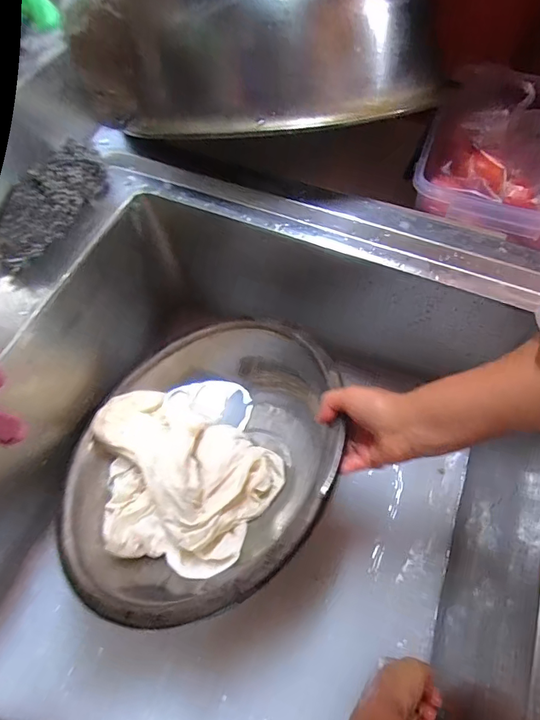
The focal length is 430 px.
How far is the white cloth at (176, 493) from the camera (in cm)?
53.3
